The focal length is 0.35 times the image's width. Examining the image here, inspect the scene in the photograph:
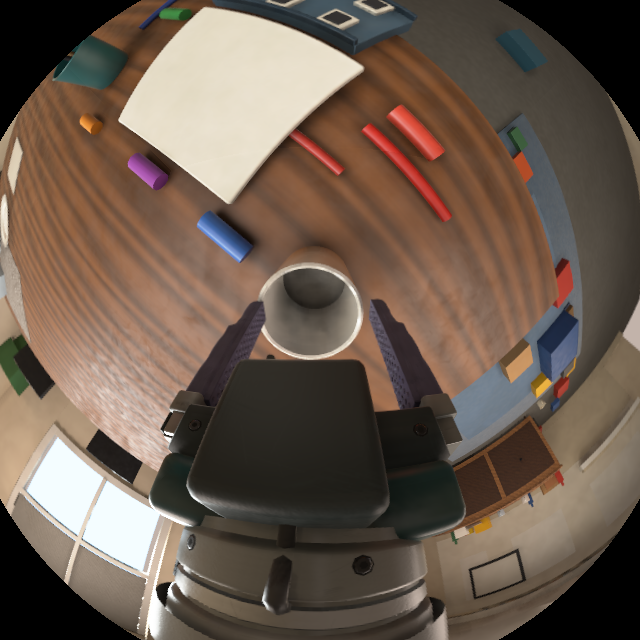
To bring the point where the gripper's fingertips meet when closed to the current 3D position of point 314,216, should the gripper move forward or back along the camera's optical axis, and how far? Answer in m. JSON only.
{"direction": "forward", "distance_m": 0.061}

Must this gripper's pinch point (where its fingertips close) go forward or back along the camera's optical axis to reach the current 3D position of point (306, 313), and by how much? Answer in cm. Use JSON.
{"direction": "forward", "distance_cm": 9.4}

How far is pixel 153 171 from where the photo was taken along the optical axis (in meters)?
0.173

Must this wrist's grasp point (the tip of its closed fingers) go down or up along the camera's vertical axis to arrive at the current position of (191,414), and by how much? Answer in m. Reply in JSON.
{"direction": "down", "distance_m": 0.039}

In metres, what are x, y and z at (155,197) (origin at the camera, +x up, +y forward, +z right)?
(0.166, 0.207, -0.222)

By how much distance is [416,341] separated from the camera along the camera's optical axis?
11.93 inches

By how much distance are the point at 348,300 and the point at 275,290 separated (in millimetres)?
75

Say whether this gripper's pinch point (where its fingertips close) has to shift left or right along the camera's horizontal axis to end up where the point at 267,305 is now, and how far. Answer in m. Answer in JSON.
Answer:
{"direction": "left", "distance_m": 0.044}

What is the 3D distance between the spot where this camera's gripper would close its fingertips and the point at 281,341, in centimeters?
4.9

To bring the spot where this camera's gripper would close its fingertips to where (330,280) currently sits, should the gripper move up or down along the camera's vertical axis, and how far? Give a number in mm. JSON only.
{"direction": "up", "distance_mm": 39}

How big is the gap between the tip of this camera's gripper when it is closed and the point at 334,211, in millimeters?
128

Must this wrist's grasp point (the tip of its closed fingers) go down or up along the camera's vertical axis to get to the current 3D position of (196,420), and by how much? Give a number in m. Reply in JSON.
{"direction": "down", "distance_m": 0.039}

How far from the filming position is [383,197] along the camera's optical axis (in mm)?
216

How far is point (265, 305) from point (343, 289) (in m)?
0.110

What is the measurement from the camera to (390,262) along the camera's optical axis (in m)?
0.251

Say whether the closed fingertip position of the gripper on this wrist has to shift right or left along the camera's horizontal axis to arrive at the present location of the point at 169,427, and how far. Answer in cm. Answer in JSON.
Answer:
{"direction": "left", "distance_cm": 5.2}

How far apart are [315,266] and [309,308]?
0.123 meters

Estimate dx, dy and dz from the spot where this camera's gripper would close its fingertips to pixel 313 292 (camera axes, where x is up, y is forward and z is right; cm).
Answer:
(2.5, 9.7, -0.5)

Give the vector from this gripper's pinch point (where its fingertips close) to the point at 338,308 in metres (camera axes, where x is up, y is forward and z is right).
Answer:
(0.005, 0.079, 0.023)

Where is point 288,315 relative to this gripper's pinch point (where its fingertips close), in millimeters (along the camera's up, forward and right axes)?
(-3, 68, -32)
